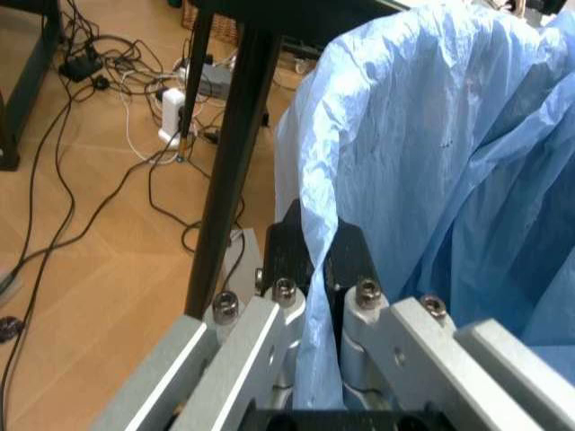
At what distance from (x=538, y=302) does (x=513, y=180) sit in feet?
0.192

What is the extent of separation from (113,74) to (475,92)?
5.193 feet

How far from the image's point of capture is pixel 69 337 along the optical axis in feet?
2.367

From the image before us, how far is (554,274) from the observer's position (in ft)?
0.558

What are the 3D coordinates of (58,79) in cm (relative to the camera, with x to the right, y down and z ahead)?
(-97.4, -44.2, 122.0)

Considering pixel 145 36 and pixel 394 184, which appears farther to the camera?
pixel 145 36

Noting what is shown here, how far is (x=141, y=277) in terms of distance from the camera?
86.6cm

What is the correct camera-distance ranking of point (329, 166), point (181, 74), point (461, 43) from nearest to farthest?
1. point (329, 166)
2. point (461, 43)
3. point (181, 74)

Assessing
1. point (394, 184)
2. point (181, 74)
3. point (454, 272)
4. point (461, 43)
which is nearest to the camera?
point (461, 43)

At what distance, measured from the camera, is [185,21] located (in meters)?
1.855

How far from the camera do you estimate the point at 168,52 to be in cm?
163.8

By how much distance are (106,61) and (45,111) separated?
15.64 inches

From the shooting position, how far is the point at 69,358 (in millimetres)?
697

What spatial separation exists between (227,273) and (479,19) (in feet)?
2.809

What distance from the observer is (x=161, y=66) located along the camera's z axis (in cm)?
152.4

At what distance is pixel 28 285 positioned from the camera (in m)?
0.756

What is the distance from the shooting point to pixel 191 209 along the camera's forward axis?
1.070 meters

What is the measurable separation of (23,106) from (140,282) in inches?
26.33

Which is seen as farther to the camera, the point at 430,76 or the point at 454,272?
the point at 454,272

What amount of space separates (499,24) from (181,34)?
6.574ft

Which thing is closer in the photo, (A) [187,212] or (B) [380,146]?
(B) [380,146]

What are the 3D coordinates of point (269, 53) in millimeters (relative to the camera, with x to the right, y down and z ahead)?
(-18, -133, 311)

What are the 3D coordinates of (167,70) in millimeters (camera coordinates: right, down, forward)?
(-637, -588, 1533)
